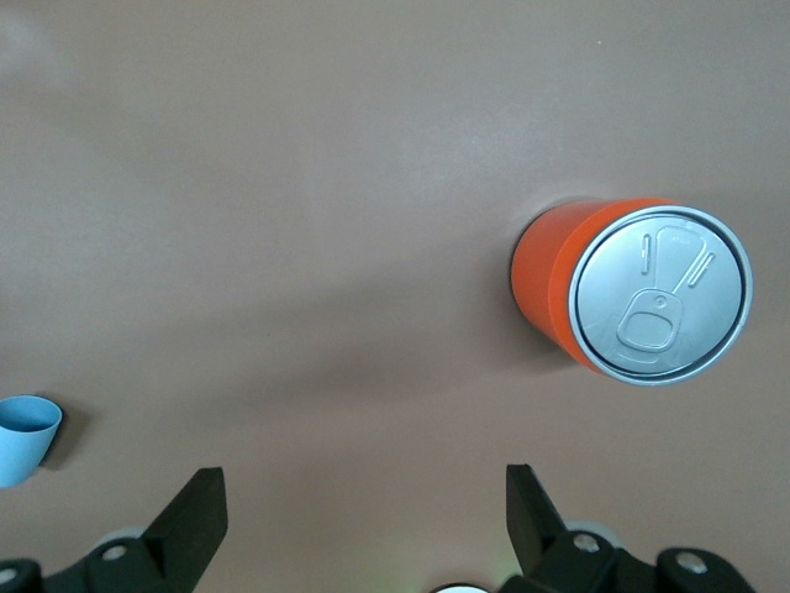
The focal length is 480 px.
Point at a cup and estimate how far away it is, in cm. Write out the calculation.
Location: (31, 419)
Edge pixels: (31, 395), (31, 473)
Apparent span = 473 - 395 = 78 px
True span ≈ 10.9 cm
Distance from the camera = focal length * true span / apparent span = 480 * 10.9 / 78 = 67.1 cm
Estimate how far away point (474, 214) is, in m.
0.61
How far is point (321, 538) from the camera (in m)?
0.71
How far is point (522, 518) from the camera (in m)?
0.13
